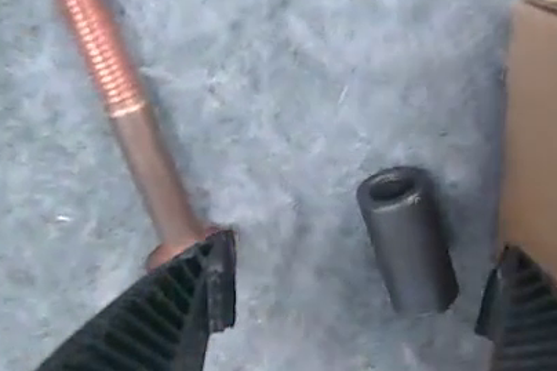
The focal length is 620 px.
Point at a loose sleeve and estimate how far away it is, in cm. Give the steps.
Position in the image: (408, 244)
Edge pixels: (388, 169), (434, 312)
Apparent size = sqrt((434 - 388)^2 + (312 - 169)^2) = 150 px
Actual size: about 3.8 cm
Depth = focal length * actual size / apparent size = 620 * 3.8 / 150 = 15.7 cm
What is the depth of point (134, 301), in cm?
10.5
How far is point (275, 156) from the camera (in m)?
0.159
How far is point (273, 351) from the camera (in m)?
0.183
